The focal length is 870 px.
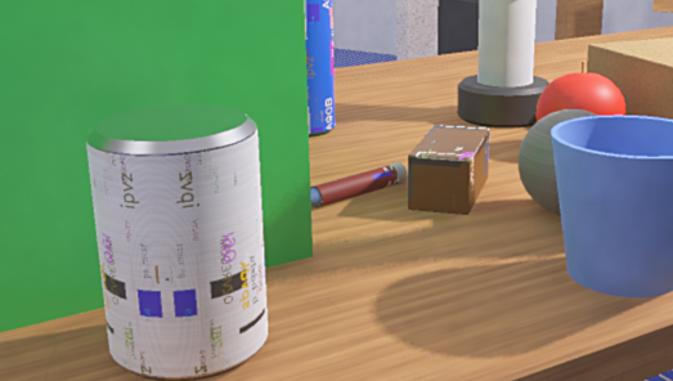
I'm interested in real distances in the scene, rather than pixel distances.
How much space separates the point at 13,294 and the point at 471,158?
0.954ft

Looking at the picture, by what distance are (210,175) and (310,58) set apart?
0.399 meters

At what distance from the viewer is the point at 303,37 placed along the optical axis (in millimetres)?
471

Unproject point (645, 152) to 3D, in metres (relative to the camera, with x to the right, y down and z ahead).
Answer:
(0.175, -0.022, 0.491)

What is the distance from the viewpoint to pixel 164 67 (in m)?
0.437

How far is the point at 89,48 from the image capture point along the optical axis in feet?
1.365

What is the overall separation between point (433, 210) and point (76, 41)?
0.870 feet

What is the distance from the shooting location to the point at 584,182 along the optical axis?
1.436ft

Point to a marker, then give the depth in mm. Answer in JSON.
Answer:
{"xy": [358, 184], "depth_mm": 604}

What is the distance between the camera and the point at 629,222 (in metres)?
0.433

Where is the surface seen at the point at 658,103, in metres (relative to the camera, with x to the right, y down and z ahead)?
(0.256, -0.069, 0.686)

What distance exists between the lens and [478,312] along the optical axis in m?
0.442

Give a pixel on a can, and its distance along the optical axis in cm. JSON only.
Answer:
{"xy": [179, 238], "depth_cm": 36.0}

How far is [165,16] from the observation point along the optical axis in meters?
0.430

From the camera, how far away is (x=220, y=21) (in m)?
0.445

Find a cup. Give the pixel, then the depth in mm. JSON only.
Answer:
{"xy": [631, 200], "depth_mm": 427}

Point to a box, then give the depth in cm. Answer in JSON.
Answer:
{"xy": [448, 169], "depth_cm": 56.6}
